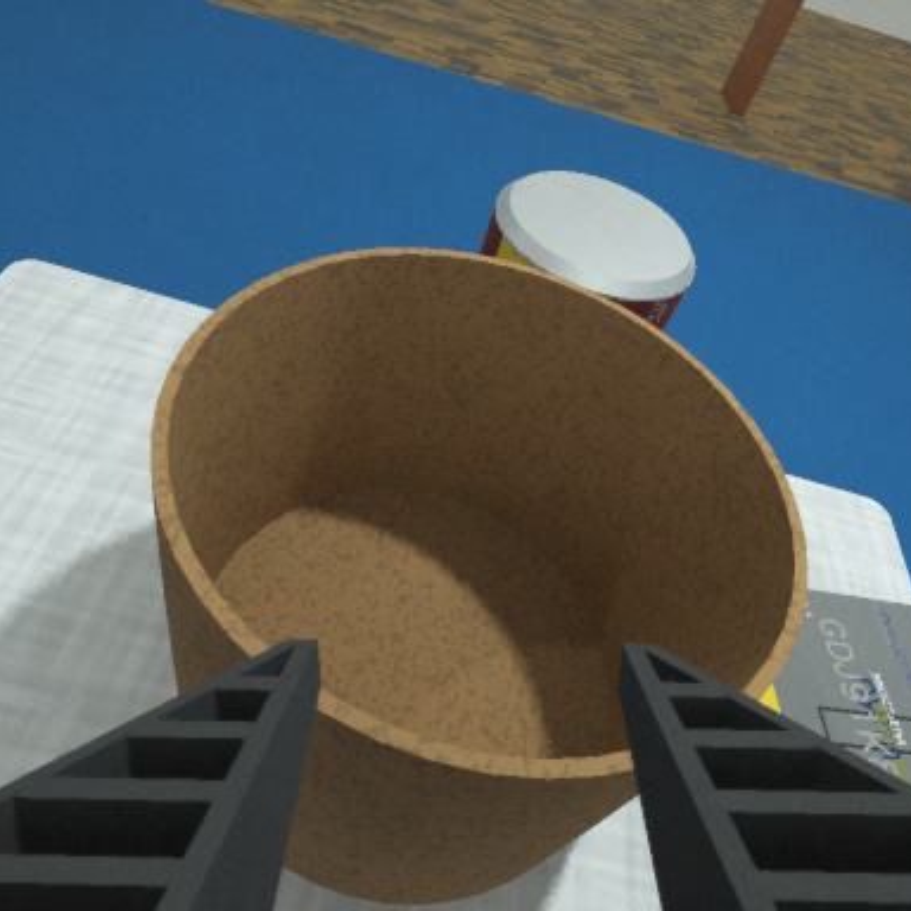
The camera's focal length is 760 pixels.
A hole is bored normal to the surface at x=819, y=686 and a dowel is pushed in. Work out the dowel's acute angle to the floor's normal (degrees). about 0 deg
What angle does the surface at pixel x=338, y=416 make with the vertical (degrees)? about 1 deg
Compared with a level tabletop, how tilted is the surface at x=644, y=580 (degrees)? about 88 deg
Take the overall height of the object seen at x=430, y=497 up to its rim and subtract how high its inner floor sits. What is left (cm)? about 11 cm
